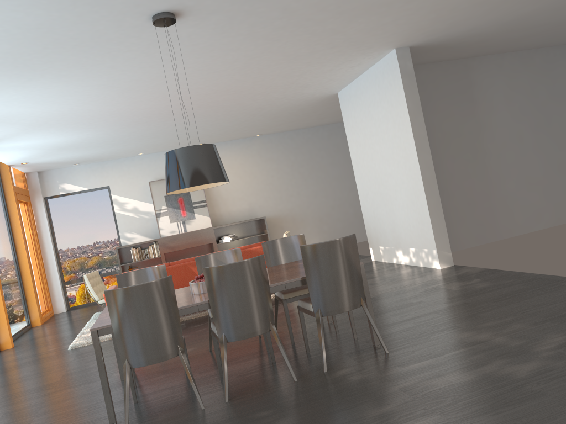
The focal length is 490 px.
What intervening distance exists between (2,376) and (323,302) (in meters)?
4.30

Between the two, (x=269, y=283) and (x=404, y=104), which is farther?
(x=404, y=104)

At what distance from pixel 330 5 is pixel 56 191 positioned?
842cm

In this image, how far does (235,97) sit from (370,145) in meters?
2.35

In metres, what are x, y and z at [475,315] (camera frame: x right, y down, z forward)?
(1.71, 0.96, 4.35)

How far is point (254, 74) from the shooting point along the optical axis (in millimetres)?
6715

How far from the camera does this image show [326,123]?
12.4 meters

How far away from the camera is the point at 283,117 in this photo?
10388 millimetres

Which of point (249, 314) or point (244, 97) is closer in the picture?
point (249, 314)

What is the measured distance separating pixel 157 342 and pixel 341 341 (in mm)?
1715

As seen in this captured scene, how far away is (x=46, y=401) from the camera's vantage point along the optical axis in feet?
14.5

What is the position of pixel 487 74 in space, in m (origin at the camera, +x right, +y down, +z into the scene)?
(3.51, -2.30, 8.42)

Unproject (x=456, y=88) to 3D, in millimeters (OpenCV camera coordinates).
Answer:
(2919, -2009, 8256)

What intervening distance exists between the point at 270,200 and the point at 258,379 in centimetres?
846

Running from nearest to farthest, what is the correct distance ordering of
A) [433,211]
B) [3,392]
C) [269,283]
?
1. [269,283]
2. [3,392]
3. [433,211]

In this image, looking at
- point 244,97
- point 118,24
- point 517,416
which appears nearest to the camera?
point 517,416

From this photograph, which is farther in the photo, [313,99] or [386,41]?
[313,99]

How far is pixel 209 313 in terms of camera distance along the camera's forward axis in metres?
4.68

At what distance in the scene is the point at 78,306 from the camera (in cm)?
1099

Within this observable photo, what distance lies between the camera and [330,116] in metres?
11.5

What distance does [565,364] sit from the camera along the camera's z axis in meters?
2.98

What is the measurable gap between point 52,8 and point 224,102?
4295 mm

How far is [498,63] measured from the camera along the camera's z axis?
27.9 ft
